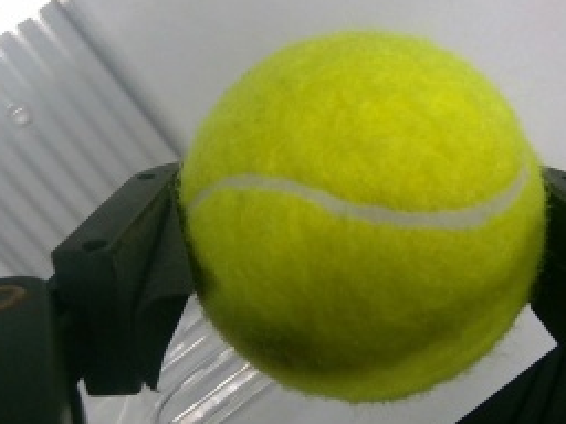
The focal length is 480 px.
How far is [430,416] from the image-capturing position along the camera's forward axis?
0.253m

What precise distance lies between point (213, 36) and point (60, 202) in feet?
0.318

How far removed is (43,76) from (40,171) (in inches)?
1.54

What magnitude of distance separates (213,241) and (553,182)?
0.055m

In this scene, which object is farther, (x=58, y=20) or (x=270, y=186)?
(x=58, y=20)

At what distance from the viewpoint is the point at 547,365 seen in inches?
11.31

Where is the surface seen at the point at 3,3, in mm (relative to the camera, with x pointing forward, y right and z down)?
(203, -109, -82)

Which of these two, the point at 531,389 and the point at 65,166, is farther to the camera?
the point at 531,389

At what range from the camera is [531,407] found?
29.2 cm

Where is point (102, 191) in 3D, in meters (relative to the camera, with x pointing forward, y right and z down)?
(0.217, -0.077, -0.009)

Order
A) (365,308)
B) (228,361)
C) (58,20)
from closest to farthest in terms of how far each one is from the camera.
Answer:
1. (365,308)
2. (58,20)
3. (228,361)

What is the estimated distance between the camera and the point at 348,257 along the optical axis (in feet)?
0.191

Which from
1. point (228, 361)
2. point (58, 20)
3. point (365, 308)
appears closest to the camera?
point (365, 308)

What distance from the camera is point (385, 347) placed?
0.202ft

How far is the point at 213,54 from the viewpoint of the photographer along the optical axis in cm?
21.4

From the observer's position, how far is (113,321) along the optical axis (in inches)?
2.57

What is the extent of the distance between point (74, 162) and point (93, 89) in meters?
0.032

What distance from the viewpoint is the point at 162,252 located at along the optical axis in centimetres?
7.6

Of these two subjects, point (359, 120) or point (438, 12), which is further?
point (438, 12)

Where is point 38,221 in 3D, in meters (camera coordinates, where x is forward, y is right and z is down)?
(0.216, -0.104, 0.004)

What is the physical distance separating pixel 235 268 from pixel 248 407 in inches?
7.79

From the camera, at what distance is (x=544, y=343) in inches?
10.05

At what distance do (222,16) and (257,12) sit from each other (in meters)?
0.015
